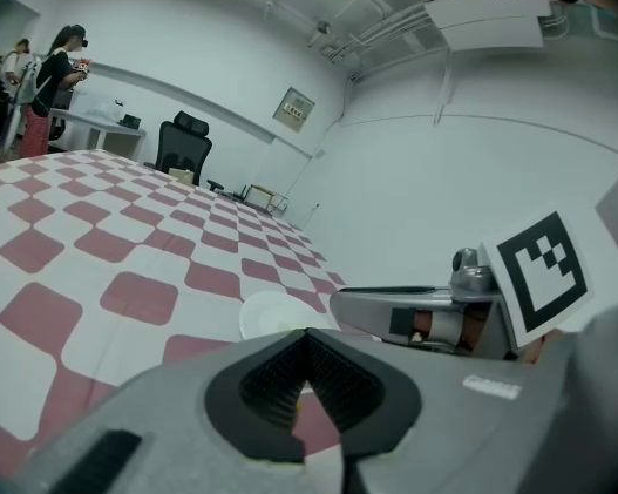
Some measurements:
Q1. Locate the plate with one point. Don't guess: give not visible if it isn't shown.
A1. (272, 315)

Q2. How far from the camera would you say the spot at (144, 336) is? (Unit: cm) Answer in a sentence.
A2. The camera is 12.2 cm from the spot at (144, 336).

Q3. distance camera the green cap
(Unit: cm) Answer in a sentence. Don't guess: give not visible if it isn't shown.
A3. not visible

